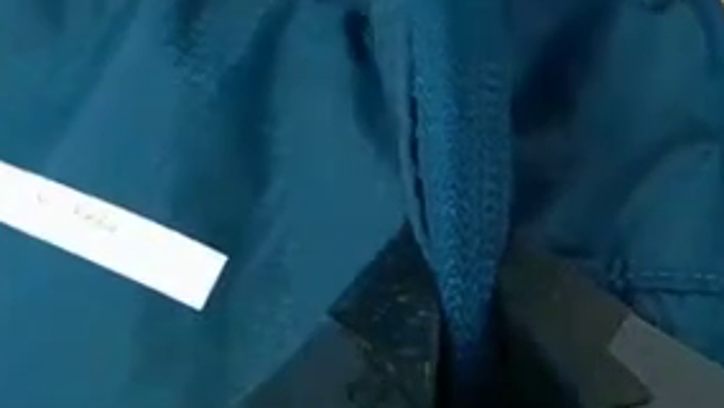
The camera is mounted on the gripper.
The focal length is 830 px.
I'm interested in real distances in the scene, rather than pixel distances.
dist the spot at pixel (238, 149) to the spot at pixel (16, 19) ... 0.061 meters
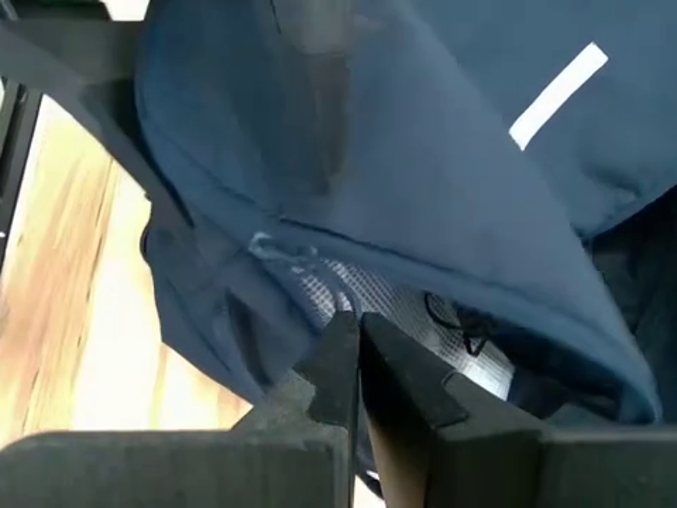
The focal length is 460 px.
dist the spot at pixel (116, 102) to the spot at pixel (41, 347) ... 0.175 meters
